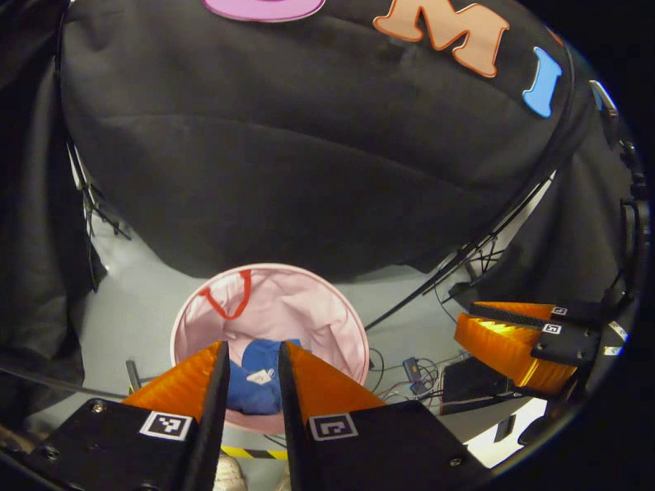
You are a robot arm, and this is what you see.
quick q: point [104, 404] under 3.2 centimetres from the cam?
No
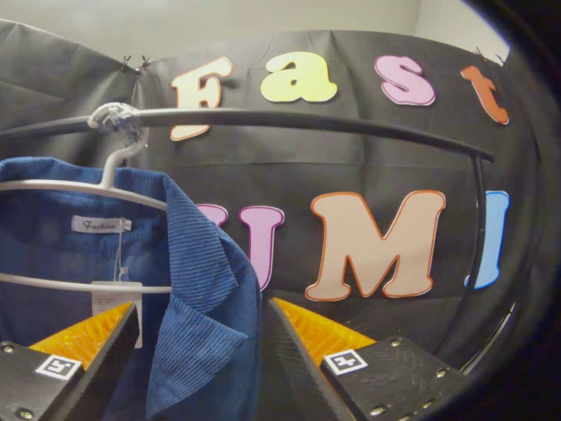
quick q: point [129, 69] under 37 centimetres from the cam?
No
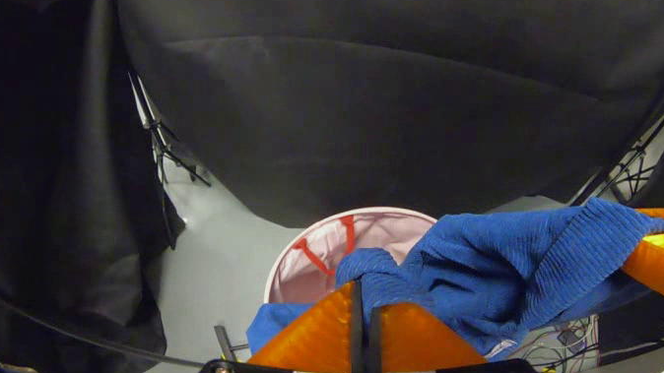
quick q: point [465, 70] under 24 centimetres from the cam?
No
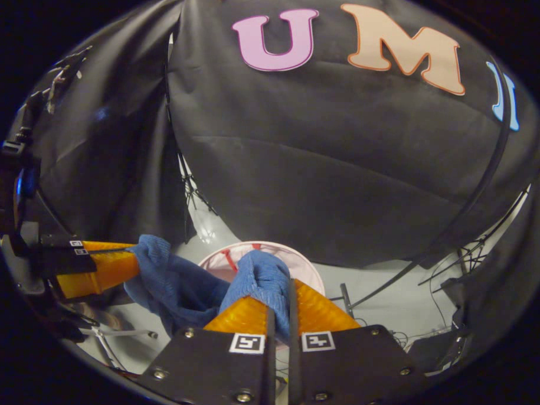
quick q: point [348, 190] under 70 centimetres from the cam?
Yes
